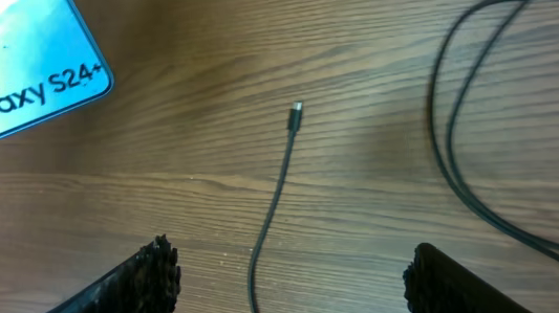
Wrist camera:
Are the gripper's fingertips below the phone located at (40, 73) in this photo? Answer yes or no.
yes
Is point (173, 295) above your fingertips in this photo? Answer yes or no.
no
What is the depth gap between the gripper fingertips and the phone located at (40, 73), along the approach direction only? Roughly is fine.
3 in
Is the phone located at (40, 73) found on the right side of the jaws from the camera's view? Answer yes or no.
no
